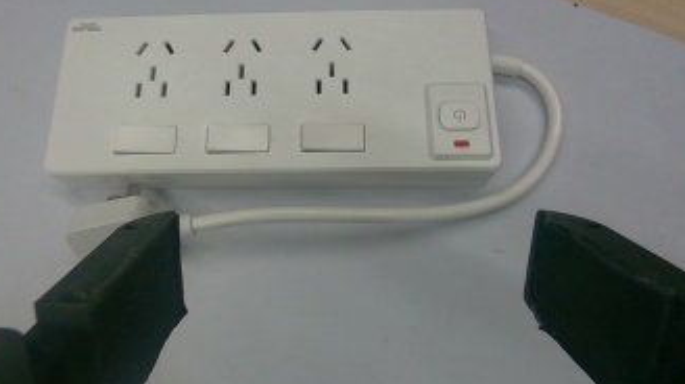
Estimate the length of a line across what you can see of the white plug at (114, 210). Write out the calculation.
True size ≈ 3.6 cm
Endpoints: (67, 241), (141, 194)
Size in pixels = √((141 - 67)² + (241 - 194)²) = 88 px
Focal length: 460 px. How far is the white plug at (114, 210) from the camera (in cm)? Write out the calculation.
Depth = focal length × true size / size in pixels = 460 × 3.6 / 88 = 18.8 cm
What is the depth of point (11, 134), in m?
0.245
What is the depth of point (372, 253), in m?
0.219
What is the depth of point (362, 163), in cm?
20.6
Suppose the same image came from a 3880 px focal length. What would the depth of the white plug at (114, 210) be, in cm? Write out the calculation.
Depth = focal length × true size / size in pixels = 3880 × 3.6 / 88 = 158.7 cm
